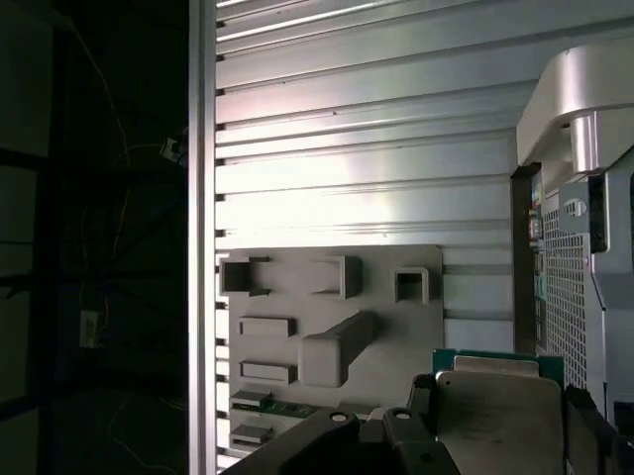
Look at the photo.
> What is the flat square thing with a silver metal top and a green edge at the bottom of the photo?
It looks like a computer processor chip with a metal lid.
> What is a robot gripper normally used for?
It is used to grasp, hold and move objects.
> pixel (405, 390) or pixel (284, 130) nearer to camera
pixel (405, 390)
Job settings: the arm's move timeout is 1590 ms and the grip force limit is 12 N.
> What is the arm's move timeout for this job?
The arm's move timeout is 1590 ms.
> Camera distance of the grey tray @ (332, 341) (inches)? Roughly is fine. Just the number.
9
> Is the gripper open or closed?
It looks closed on something.
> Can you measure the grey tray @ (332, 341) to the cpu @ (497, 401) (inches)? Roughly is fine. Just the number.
4
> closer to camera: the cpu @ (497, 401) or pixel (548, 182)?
cpu @ (497, 401)
